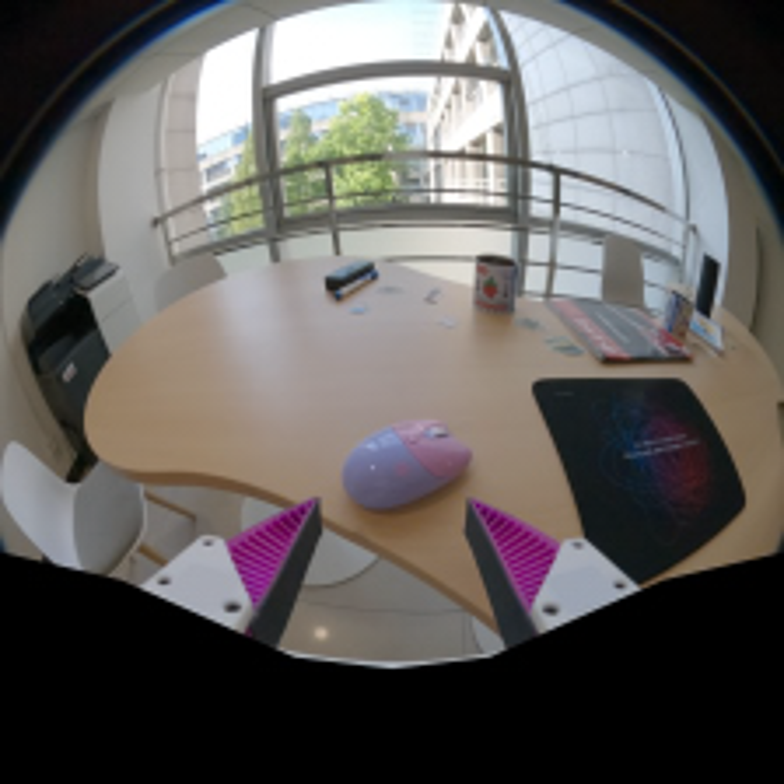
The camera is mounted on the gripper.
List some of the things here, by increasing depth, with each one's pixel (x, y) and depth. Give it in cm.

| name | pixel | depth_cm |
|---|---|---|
| pink and purple computer mouse | [400, 463] | 21.2 |
| magazine | [610, 330] | 41.1 |
| mug | [495, 278] | 43.2 |
| white chair | [194, 274] | 106.4 |
| white chair | [621, 274] | 115.2 |

